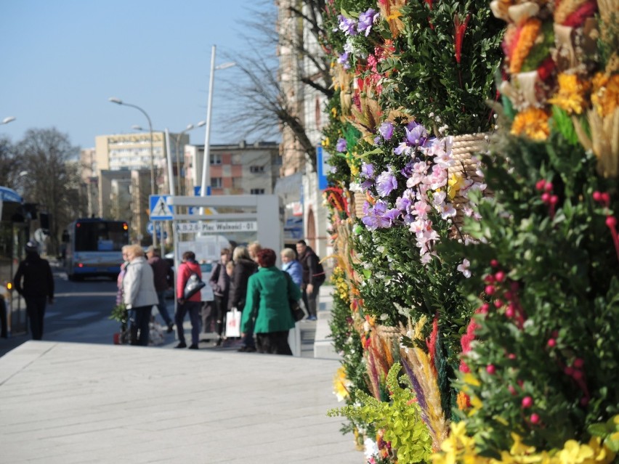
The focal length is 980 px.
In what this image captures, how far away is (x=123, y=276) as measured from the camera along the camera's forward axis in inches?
606

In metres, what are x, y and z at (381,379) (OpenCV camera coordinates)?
(0.38, 0.78, 5.20)

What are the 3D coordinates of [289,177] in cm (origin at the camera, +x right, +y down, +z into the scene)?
(-91, -247, 4450)

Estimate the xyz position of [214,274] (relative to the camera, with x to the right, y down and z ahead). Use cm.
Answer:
(-166, 75, 1719)

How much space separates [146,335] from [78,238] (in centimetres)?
3894

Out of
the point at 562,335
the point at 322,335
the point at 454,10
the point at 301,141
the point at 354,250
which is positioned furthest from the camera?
the point at 301,141

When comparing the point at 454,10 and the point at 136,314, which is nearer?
the point at 454,10

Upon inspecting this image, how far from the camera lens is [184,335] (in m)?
18.5

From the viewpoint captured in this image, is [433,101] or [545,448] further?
[433,101]

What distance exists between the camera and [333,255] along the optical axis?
22.4 ft

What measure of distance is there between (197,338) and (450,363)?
42.8 feet

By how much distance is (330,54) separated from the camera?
26.3ft

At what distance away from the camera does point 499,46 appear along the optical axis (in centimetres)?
424

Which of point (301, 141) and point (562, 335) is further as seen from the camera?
point (301, 141)

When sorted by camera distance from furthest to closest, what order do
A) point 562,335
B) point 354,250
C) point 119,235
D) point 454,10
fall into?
1. point 119,235
2. point 354,250
3. point 454,10
4. point 562,335

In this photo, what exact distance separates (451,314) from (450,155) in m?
0.73

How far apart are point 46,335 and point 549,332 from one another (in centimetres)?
2031

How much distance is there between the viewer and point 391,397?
4.97 meters

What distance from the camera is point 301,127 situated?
28.8 meters

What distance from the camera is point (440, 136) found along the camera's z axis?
4430mm

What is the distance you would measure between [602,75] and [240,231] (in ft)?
50.1

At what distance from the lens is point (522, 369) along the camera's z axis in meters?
2.25

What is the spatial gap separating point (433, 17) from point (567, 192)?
2211 mm
